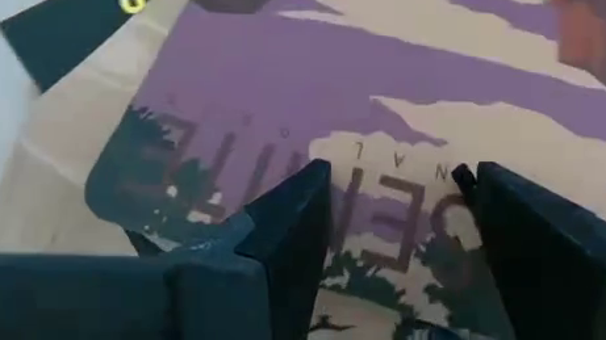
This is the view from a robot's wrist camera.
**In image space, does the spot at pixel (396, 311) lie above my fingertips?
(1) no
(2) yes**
1

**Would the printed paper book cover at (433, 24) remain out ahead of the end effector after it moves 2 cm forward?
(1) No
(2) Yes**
2

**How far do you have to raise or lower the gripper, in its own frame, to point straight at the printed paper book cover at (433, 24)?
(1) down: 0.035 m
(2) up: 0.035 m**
2

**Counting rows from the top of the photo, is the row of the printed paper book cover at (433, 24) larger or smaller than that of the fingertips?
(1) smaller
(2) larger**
1

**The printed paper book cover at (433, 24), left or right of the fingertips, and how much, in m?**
Right: 0.014 m.

